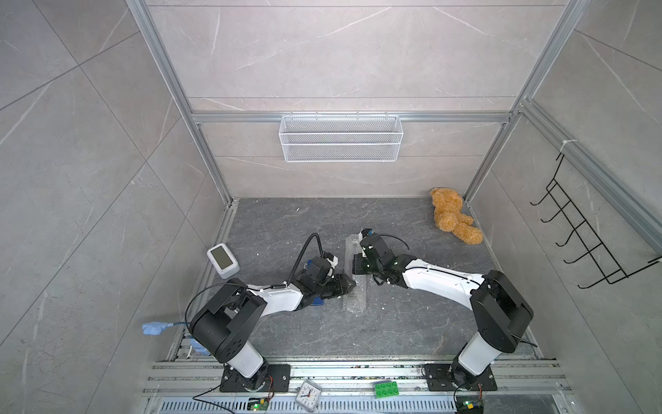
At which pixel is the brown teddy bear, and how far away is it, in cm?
(447, 203), 110.3 cm
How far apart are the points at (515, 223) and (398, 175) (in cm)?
50.0
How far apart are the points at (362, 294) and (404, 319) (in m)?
0.168
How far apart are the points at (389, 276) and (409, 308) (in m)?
0.328
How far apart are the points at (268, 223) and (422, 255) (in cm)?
68.8
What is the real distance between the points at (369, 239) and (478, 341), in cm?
34.7
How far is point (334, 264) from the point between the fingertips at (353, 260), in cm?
7.9
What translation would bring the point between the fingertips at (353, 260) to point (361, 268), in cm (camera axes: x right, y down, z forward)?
1.7, 0.9, -10.0
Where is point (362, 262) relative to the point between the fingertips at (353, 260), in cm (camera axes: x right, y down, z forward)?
2.2, -1.4, -10.7
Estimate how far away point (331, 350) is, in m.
0.806
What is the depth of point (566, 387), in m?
0.748
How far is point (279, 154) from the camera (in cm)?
93.2
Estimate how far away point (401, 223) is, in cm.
113.9
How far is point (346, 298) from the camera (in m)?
0.867
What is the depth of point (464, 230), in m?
1.014
